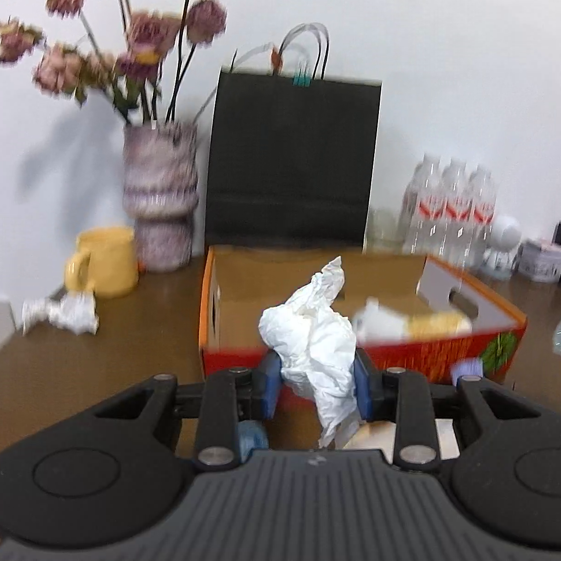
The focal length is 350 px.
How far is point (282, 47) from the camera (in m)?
0.508
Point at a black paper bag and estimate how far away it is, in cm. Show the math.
Position in the image: (290, 170)
Opposite edges: (209, 157), (372, 171)
Size in pixels = √((372 − 209)² + (171 − 157)²) = 164 px
Physical size ≈ 24.8 cm
Depth = focal length × physical size / size in pixels = 350 × 24.8 / 164 = 52.9 cm
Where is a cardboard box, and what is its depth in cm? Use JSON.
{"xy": [244, 280], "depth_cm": 45.7}
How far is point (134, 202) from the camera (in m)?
0.471
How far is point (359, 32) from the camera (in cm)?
52.4
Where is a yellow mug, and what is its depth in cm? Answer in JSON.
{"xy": [103, 266], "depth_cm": 40.9}
